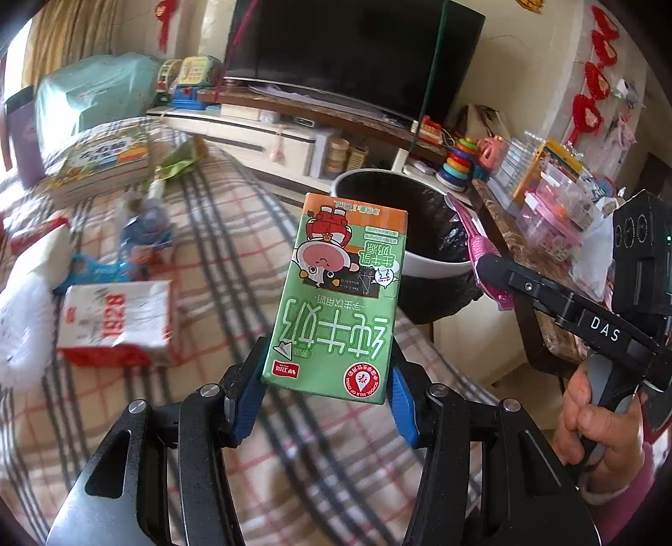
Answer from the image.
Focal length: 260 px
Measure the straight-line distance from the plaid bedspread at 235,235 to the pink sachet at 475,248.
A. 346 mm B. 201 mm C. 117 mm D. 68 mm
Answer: B
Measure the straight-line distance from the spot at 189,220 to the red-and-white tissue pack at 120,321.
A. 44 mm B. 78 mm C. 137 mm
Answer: C
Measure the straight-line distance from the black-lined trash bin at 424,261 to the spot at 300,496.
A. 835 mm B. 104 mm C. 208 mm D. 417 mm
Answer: C
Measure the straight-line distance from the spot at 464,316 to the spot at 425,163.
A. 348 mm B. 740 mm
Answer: B
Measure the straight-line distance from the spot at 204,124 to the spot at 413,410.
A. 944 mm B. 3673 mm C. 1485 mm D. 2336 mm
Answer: C
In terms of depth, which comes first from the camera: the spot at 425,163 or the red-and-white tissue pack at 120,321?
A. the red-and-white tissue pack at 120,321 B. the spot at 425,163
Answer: A
